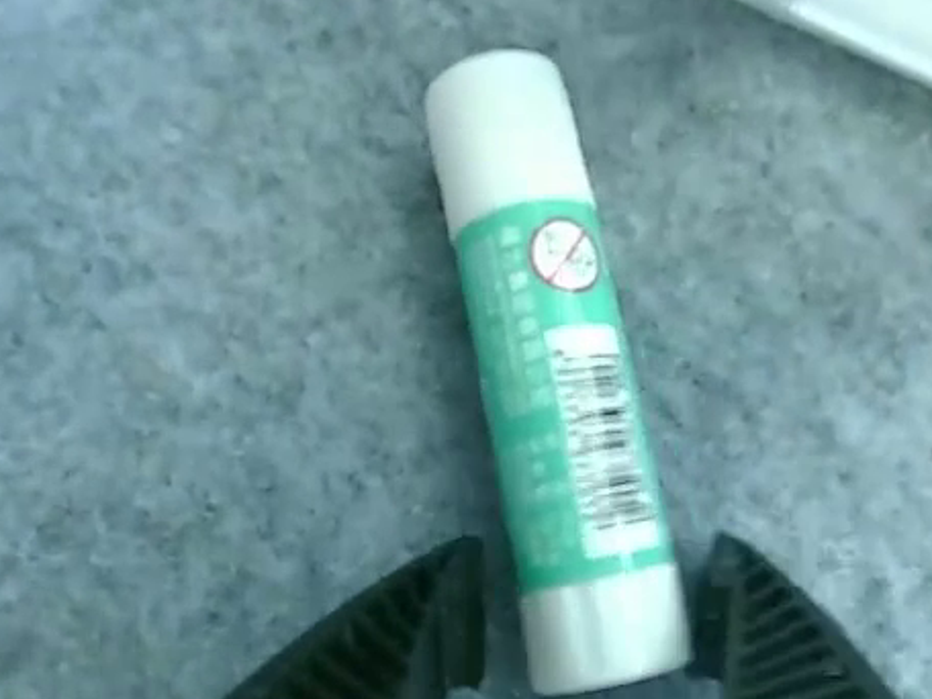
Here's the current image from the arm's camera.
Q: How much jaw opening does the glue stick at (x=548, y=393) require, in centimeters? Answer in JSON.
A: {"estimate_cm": 2.0}
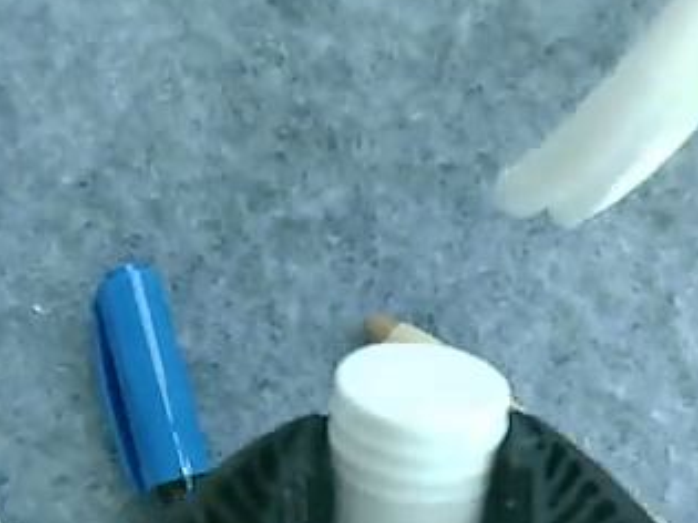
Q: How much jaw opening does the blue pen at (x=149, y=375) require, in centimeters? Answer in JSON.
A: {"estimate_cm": 1.6}
